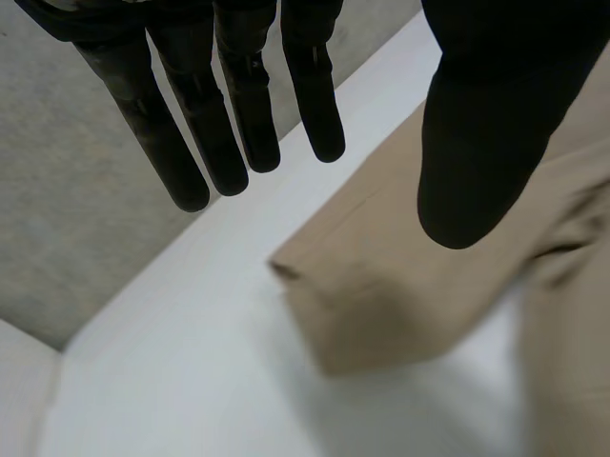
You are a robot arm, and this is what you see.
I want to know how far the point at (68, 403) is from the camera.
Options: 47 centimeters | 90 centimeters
47 centimeters
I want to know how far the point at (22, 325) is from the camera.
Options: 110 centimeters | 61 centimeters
61 centimeters
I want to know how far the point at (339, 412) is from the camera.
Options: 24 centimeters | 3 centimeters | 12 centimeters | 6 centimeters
24 centimeters
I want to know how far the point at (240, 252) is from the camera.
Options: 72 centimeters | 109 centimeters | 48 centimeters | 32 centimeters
48 centimeters
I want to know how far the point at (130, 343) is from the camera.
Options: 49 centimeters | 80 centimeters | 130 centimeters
49 centimeters
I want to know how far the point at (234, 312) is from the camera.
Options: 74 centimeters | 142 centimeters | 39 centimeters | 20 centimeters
39 centimeters
